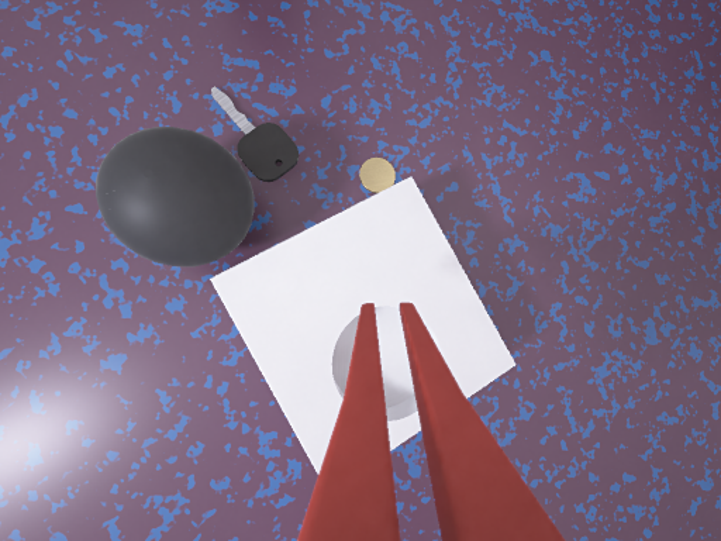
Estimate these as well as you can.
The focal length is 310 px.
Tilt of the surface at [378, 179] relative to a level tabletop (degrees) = 0
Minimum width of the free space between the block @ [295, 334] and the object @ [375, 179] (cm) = 0.5
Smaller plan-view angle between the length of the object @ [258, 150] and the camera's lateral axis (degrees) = 48
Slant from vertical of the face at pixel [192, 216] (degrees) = 53
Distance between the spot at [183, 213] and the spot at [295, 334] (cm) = 6.3
